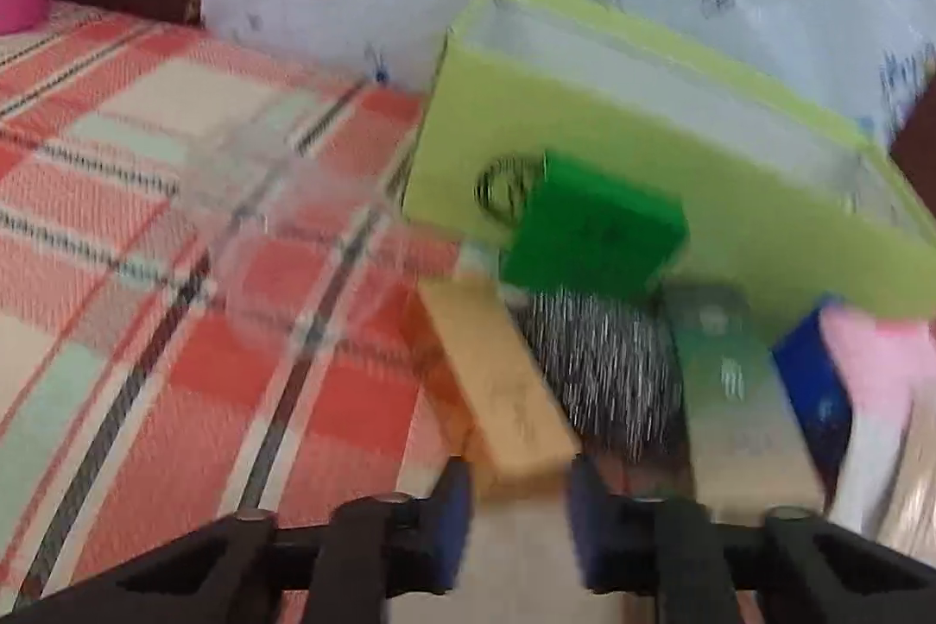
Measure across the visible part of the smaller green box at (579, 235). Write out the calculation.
True size ~ 6.1 cm
Endpoints: (523, 214), (661, 266)
Size in pixels = sqrt((661 - 523)**2 + (266 - 214)**2) = 147 px
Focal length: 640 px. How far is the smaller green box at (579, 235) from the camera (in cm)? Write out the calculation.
Depth = focal length * true size / size in pixels = 640 * 6.1 / 147 = 26.6 cm
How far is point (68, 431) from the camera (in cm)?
15.7
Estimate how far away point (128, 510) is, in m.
0.151
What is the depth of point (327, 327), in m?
0.225
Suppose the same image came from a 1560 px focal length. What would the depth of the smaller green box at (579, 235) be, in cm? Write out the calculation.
Depth = focal length * true size / size in pixels = 1560 * 6.1 / 147 = 64.7 cm
